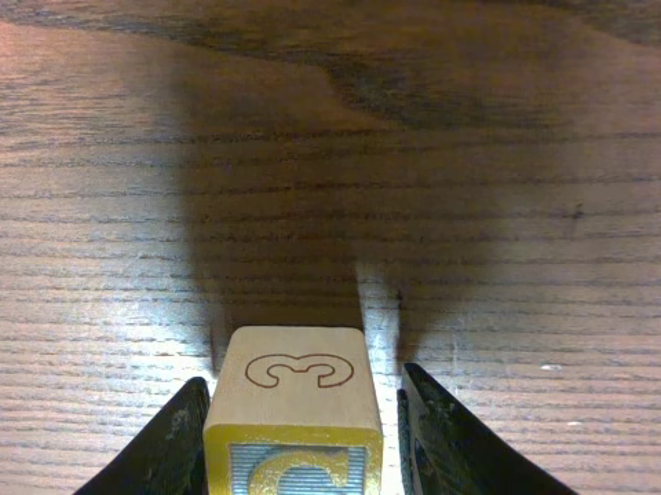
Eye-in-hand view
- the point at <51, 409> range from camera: 10.6 centimeters.
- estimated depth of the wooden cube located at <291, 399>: 7.8 centimeters.
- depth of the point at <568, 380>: 10.6 centimeters.
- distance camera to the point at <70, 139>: 8.4 centimeters.
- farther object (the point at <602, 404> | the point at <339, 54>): The point at <602, 404>.
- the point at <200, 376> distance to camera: 10.3 centimeters.
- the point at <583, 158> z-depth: 8.8 centimeters.
